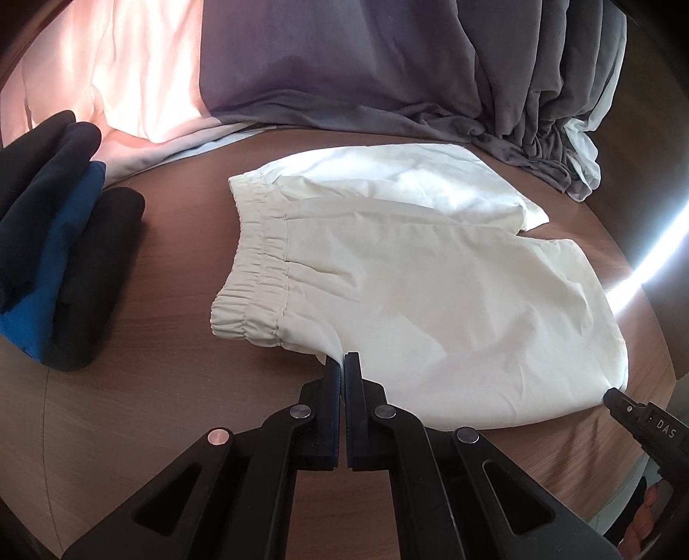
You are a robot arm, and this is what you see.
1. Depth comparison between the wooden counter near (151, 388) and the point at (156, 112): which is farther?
The point at (156, 112)
